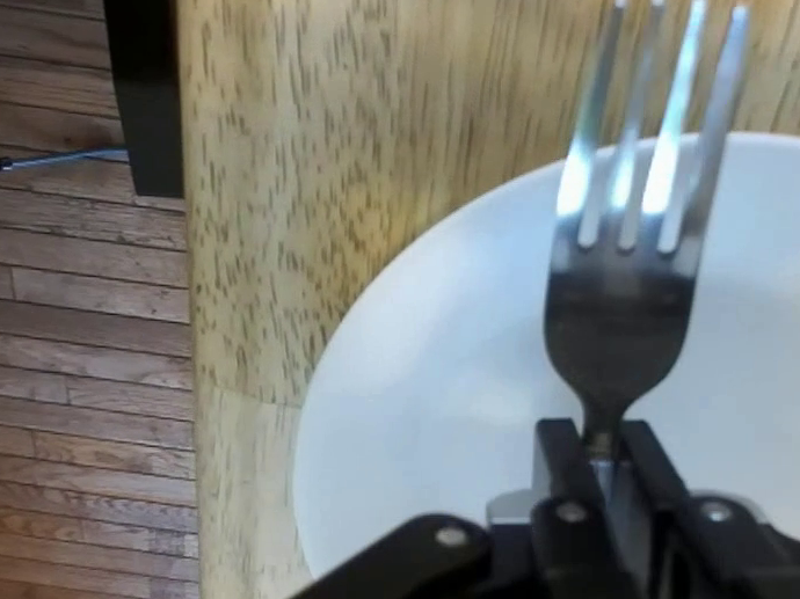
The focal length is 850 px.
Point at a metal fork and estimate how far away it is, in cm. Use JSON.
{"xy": [632, 216], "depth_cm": 16.4}
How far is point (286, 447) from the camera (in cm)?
21.5
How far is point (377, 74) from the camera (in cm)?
16.7
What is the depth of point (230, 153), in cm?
17.9
